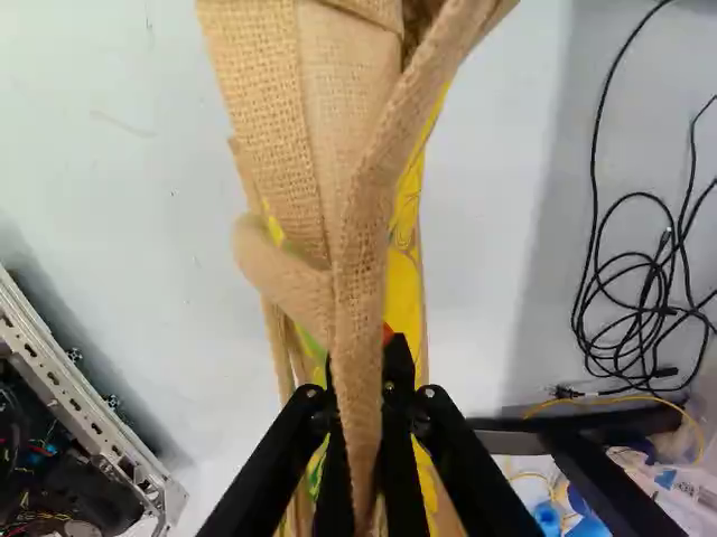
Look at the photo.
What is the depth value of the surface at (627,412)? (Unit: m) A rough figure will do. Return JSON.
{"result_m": 0.63}
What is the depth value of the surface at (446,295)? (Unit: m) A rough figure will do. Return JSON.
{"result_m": 0.51}
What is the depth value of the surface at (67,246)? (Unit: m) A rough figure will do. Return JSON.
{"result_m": 0.41}
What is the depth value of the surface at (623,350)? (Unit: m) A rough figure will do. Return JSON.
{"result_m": 0.59}
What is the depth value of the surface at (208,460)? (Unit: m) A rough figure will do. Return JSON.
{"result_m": 0.56}
